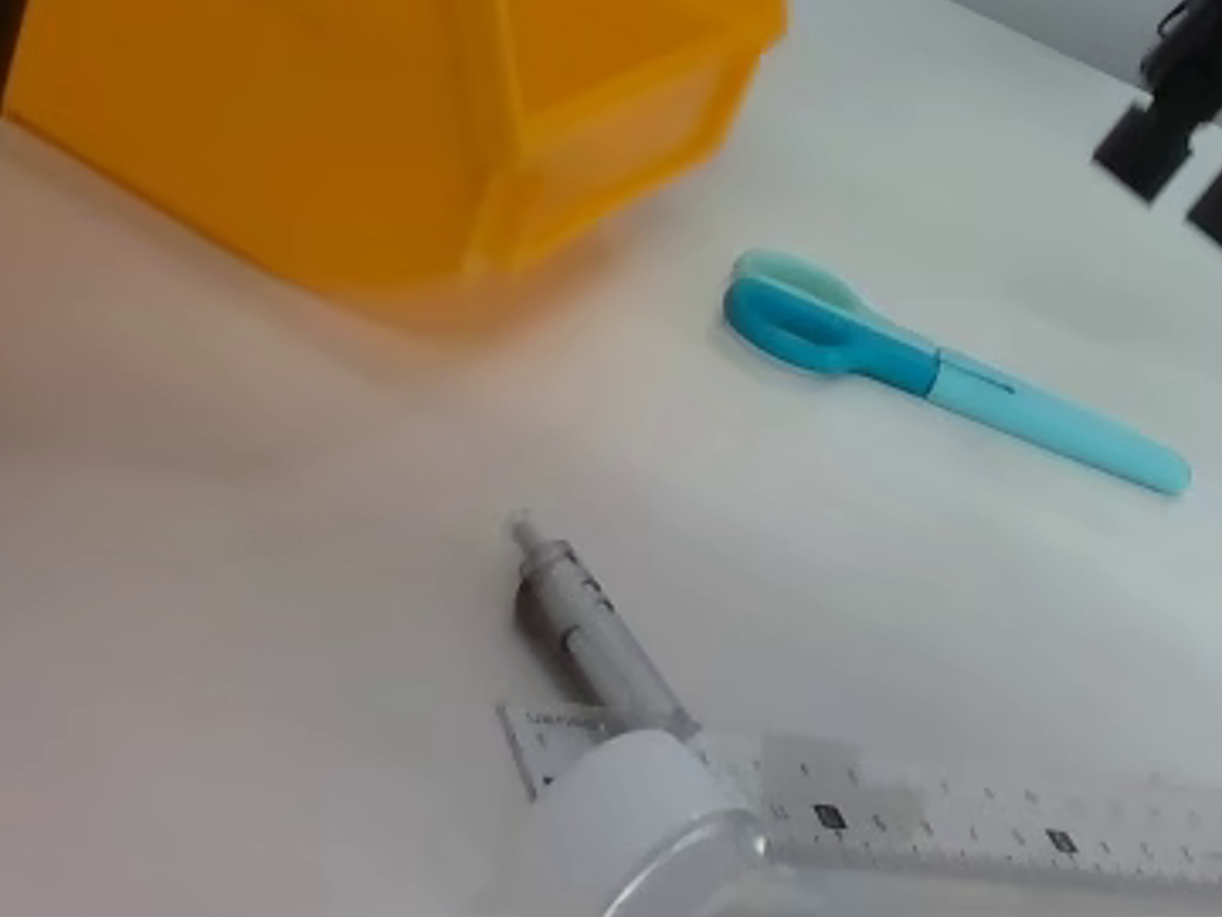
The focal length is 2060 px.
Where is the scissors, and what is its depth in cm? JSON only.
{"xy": [785, 303], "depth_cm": 48.9}
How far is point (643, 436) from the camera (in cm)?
43.2
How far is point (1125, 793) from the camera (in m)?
0.38
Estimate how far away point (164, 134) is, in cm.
42.7
